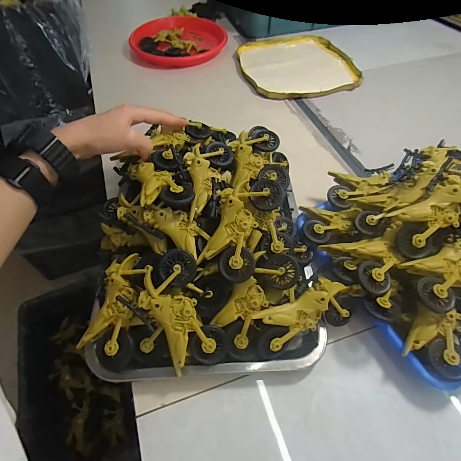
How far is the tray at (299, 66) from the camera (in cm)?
72.2
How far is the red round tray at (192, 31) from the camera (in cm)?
77.6
